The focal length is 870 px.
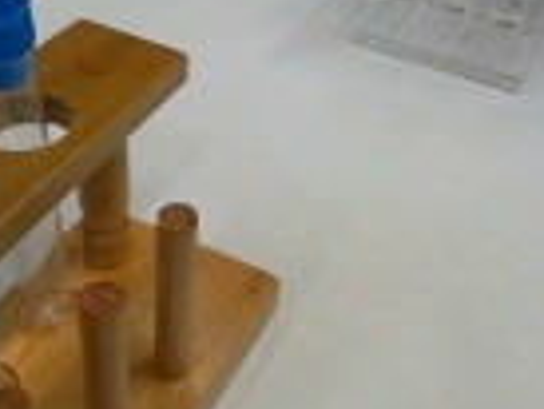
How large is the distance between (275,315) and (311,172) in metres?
0.07

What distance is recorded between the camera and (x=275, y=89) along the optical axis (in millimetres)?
369

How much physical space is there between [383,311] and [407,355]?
0.058 ft

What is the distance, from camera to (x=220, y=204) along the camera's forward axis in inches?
12.36

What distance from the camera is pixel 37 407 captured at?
0.759 ft

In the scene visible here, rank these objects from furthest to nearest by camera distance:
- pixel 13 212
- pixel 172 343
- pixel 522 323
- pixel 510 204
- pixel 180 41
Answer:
pixel 180 41 > pixel 510 204 > pixel 522 323 > pixel 172 343 > pixel 13 212

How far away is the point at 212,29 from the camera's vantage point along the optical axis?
399 millimetres

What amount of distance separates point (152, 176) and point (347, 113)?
88 mm

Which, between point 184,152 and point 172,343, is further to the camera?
point 184,152

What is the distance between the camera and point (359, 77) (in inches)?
14.96

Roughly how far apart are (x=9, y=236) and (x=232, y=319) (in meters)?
0.09

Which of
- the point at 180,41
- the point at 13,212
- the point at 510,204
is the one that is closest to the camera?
the point at 13,212

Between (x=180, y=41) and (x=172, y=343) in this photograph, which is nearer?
(x=172, y=343)

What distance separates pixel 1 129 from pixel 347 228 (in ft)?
0.48

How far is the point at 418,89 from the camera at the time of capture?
37.6 centimetres

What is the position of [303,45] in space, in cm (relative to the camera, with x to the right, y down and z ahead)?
(1.5, -7.4, 39.5)

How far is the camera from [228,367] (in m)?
0.25

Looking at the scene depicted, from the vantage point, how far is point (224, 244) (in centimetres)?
30.0

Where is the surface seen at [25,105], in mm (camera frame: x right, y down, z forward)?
(-54, -22, 191)

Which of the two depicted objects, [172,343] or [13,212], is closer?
[13,212]

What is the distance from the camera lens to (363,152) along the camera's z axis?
341 millimetres

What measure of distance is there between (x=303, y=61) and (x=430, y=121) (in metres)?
0.07

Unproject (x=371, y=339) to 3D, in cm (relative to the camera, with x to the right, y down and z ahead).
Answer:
(3.1, 4.1, 27.3)
